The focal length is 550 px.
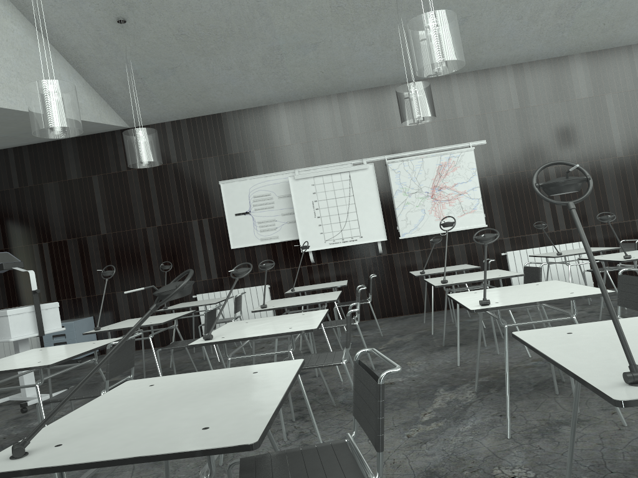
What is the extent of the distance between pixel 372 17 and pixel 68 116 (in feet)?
12.6

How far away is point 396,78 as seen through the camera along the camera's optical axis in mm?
7723

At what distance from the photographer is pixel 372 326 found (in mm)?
7159

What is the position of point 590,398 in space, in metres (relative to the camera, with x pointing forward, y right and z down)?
(3.17, 1.56, 0.91)

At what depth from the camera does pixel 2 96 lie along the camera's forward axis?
5205 millimetres

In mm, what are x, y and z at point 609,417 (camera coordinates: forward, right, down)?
(2834, 1491, 915)

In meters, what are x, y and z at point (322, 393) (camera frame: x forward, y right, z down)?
(4.14, 0.03, 1.16)

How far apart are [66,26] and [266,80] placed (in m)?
2.48

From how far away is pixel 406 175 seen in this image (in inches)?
300

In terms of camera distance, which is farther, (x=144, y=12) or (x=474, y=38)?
(x=474, y=38)

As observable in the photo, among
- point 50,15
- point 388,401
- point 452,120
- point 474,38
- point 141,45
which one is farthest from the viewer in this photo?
point 452,120

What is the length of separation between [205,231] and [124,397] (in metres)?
6.25

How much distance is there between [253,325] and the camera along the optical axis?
3425 mm

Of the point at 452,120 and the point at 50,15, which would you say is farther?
the point at 452,120

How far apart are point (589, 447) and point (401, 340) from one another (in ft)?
11.1

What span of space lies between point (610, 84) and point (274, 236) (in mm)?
5082

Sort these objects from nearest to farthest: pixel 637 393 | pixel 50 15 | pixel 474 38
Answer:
pixel 637 393 < pixel 50 15 < pixel 474 38

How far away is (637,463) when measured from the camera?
228 centimetres

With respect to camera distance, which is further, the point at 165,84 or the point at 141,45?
the point at 165,84

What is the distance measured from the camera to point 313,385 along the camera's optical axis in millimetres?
4413

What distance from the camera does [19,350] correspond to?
17.0 ft

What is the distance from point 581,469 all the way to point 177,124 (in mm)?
7102

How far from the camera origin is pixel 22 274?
8.23 m
